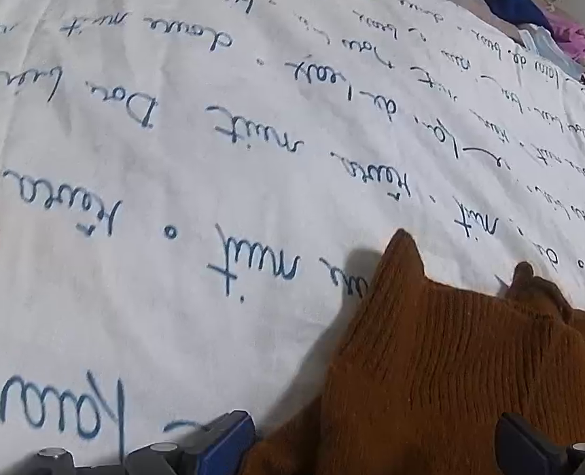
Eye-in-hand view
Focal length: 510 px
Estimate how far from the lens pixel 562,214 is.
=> 333 mm
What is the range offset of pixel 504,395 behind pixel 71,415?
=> 68 mm
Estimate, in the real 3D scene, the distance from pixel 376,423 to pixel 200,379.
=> 56 mm
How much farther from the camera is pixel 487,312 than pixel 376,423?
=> 54 mm
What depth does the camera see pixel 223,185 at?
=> 187 mm
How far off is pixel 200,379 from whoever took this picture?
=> 139 mm
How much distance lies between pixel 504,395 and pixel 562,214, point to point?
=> 206 mm
